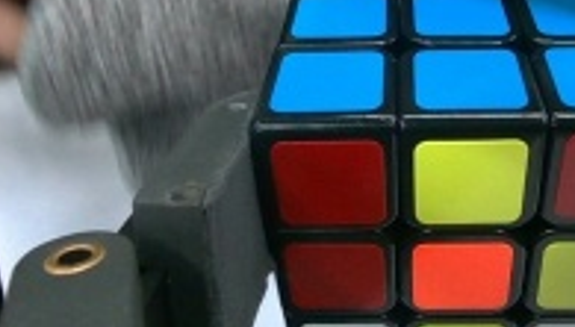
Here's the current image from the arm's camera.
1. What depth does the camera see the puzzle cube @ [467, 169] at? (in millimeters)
Roughly 77 mm from the viewpoint.
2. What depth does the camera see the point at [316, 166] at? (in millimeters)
Roughly 80 mm from the viewpoint.
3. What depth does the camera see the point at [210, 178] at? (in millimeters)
Roughly 72 mm from the viewpoint.
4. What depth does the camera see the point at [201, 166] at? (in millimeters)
Roughly 75 mm from the viewpoint.
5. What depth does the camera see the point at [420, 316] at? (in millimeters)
Roughly 95 mm from the viewpoint.
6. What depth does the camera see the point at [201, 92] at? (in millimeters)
Roughly 163 mm from the viewpoint.
